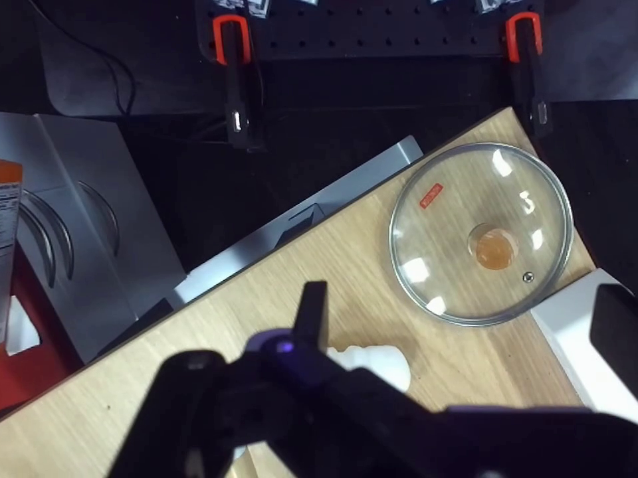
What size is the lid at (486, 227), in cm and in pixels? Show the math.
Actual size ~ 17.8 cm
Edge pixels: (413, 301), (547, 167)
Size in pixels = sqrt((547 - 413)**2 + (301 - 167)**2) = 190 px
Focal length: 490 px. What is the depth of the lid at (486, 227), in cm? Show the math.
Depth = focal length * actual size / size in pixels = 490 * 17.8 / 190 = 45.9 cm
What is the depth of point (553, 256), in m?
0.480
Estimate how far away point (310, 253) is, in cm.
46.0
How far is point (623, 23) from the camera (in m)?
0.465
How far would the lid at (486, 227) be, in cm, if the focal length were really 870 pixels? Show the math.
Depth = focal length * actual size / size in pixels = 870 * 17.8 / 190 = 81.5 cm
